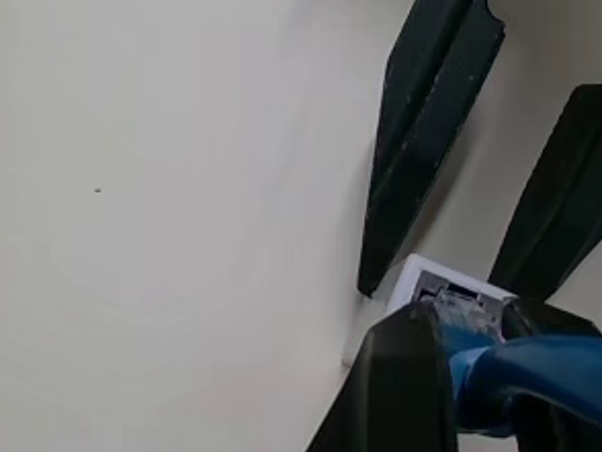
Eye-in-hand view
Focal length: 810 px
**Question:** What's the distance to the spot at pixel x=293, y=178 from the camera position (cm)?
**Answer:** 16.1

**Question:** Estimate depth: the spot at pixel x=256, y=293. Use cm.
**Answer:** 15.7

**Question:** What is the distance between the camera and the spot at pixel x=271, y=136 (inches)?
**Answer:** 6.4

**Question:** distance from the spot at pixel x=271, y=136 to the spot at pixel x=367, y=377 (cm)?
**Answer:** 9.4

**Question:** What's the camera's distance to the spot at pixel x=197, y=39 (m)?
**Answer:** 0.166

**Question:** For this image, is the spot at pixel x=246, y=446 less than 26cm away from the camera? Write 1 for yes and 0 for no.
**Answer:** 1

